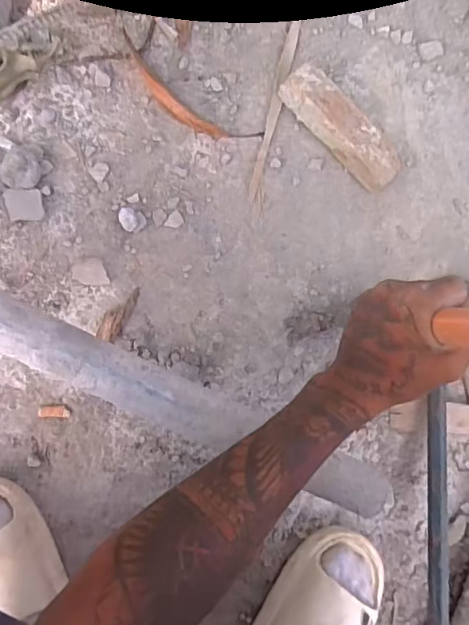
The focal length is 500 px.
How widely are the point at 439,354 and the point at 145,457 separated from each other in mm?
349

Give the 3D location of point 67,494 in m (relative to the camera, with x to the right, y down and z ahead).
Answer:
(-0.183, 0.199, 0.549)

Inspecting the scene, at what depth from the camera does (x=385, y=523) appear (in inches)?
23.96

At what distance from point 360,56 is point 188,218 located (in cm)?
29.1

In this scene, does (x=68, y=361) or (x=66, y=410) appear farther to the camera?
(x=66, y=410)

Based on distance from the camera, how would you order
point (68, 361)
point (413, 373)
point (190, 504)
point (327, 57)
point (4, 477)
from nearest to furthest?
point (190, 504)
point (413, 373)
point (68, 361)
point (4, 477)
point (327, 57)

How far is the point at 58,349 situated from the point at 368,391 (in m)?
0.252

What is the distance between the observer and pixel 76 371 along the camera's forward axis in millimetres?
422

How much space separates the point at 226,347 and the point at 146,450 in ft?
0.479

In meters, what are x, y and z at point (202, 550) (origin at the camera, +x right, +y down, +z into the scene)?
(-0.019, 0.145, 0.307)

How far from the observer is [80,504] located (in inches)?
21.77

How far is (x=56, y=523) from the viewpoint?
0.548 m

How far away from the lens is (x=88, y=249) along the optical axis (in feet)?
1.820

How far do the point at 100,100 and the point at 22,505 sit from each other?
17.40 inches

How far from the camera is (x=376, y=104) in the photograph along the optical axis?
0.607 meters

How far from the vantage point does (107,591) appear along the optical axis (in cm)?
27.8

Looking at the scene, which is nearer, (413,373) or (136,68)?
(413,373)

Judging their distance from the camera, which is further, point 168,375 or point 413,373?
point 168,375

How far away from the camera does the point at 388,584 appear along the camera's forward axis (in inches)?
24.05

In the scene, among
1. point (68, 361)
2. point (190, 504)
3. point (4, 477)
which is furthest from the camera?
point (4, 477)

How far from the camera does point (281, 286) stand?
0.589 metres

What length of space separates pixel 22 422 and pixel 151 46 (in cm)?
44.3

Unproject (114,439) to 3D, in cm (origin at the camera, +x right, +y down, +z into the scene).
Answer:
(-13.3, 14.1, 55.7)
